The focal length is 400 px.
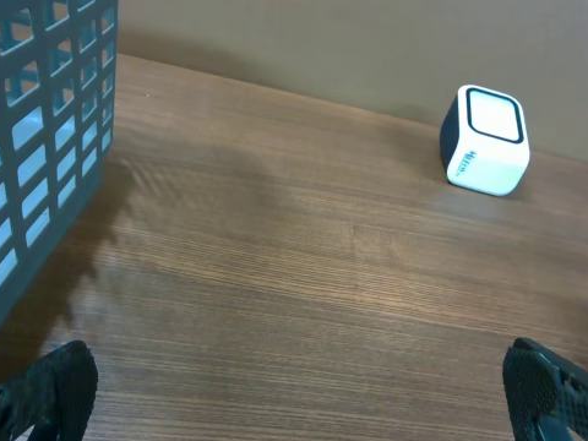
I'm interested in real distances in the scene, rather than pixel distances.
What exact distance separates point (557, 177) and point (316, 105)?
0.367 meters

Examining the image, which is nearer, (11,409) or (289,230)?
(11,409)

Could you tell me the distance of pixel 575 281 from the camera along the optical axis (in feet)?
1.285

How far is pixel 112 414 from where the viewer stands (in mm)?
215

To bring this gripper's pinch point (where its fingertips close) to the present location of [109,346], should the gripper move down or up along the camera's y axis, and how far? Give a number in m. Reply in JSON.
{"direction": "down", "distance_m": 0.043}

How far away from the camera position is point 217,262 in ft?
1.026

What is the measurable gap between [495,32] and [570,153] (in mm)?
250

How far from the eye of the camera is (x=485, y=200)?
0.475 meters

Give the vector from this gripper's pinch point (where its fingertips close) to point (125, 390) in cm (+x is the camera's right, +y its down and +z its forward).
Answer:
(-9.7, 6.2, 13.1)

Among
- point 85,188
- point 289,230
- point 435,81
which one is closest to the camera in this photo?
point 85,188

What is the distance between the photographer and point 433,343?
296 millimetres

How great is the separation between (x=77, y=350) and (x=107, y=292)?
202 mm

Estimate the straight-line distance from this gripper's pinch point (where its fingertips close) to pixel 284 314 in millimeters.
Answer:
196

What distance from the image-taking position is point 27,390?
2.82 inches

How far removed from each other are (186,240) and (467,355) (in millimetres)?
235

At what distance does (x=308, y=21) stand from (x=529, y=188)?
372mm

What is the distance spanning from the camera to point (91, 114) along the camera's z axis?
27.5 cm

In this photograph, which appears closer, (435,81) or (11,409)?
(11,409)

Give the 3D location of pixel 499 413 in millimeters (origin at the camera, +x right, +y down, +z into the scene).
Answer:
(139, 131, 264)

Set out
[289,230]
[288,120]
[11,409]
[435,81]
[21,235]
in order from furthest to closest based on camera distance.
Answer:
[435,81] > [288,120] > [289,230] > [21,235] > [11,409]

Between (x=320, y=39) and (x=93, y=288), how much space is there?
0.437 meters

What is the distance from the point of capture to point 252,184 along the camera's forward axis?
40.0 centimetres

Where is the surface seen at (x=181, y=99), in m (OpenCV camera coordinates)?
(-0.141, -0.151, 0.502)

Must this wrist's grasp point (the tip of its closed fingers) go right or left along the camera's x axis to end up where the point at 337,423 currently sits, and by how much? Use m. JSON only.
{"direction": "right", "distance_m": 0.025}

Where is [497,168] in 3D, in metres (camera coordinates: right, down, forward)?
(0.240, -0.061, 0.460)

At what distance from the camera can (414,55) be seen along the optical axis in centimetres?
54.8

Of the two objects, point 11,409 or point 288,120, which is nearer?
point 11,409
